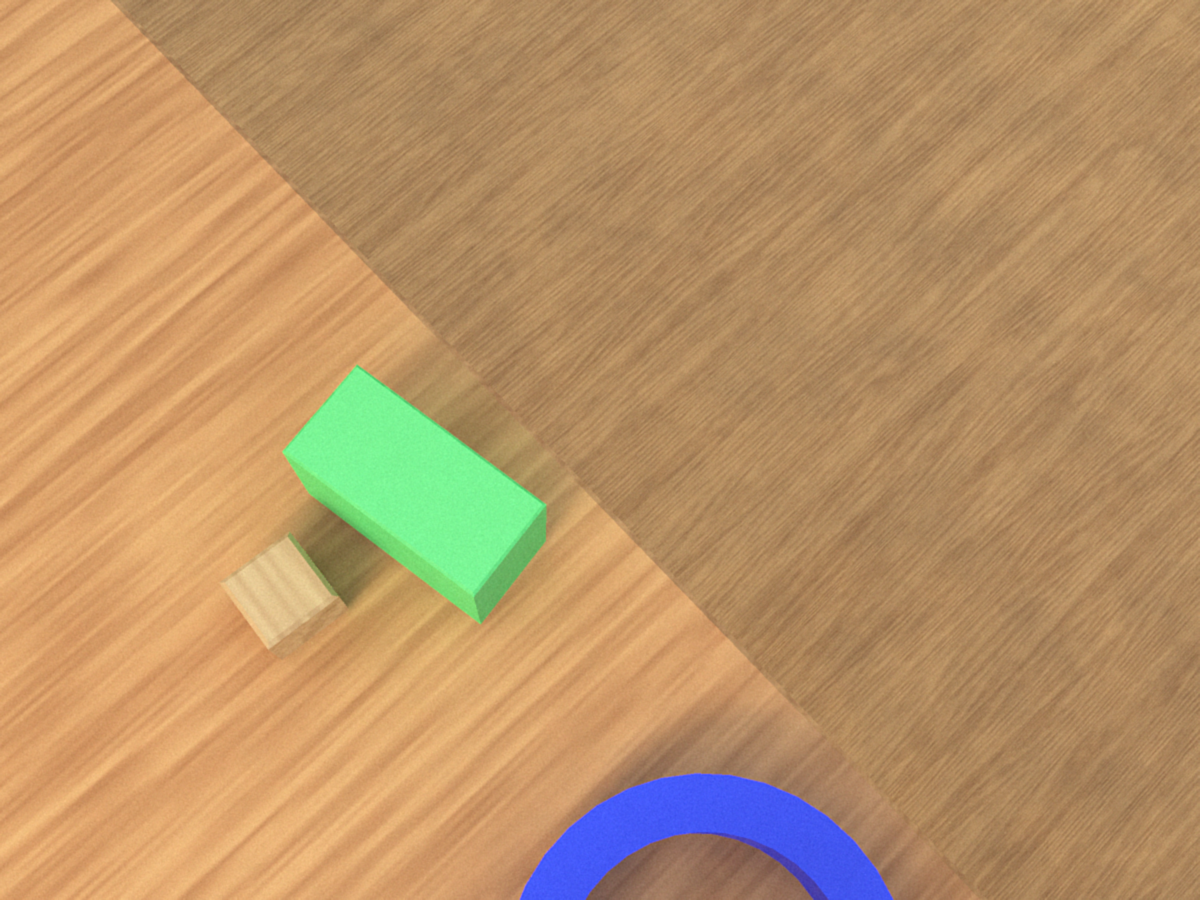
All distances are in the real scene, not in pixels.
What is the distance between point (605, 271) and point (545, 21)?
0.233m

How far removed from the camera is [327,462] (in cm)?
36.4

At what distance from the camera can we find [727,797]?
0.365 metres

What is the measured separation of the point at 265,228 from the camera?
16.98 inches

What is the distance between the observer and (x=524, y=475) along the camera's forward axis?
412mm

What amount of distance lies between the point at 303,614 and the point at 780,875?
149 millimetres

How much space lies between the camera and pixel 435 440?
1.203 feet

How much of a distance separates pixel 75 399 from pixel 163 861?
0.137 metres

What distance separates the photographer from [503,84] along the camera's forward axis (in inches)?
45.51

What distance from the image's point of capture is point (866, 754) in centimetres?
101.4

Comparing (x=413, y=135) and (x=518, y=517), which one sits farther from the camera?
(x=413, y=135)

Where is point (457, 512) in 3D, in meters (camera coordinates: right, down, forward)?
(-0.037, 0.016, 0.361)

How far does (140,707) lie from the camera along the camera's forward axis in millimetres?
389

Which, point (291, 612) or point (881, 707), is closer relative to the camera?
point (291, 612)

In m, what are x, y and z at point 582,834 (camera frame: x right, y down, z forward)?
(-0.005, 0.100, 0.361)

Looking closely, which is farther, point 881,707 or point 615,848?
point 881,707
